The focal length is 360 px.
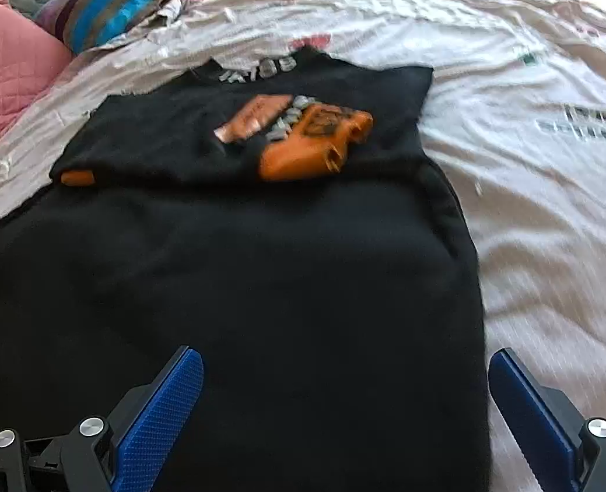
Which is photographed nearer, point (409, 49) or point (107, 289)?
point (107, 289)

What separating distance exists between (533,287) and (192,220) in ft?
0.66

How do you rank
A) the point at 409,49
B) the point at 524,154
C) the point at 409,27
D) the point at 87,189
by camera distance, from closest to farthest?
1. the point at 524,154
2. the point at 87,189
3. the point at 409,49
4. the point at 409,27

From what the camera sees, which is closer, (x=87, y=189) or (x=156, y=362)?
(x=156, y=362)

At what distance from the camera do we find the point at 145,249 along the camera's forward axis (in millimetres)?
212

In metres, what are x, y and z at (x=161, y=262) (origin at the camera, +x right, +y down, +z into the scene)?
(-0.085, 0.009, 0.202)

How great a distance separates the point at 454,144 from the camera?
244mm

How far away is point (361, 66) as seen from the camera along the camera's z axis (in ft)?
1.14

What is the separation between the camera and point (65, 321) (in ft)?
0.63

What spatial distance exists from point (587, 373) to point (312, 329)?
13.0cm

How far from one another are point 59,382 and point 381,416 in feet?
0.60

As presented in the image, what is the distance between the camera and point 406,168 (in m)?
0.22

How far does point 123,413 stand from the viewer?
76 millimetres

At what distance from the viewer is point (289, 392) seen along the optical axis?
5.54 inches

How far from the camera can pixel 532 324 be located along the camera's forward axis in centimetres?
13.9

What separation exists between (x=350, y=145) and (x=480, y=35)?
13.01 inches

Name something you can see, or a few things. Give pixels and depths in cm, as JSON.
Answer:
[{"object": "black sweater", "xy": [233, 290], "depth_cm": 17.9}, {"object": "bed", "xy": [582, 243], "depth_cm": 15.0}]

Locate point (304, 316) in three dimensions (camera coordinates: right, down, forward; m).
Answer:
(0.000, 0.032, 0.163)
